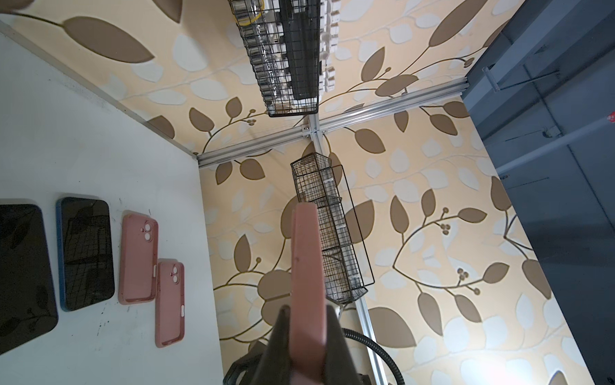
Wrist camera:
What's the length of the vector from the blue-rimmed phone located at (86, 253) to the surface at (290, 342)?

42.0cm

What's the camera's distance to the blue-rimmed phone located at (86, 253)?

33.6cm

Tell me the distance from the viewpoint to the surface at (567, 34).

201.9cm

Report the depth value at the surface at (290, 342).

6.7cm

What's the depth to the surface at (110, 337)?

35.2cm

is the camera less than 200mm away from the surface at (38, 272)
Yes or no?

no

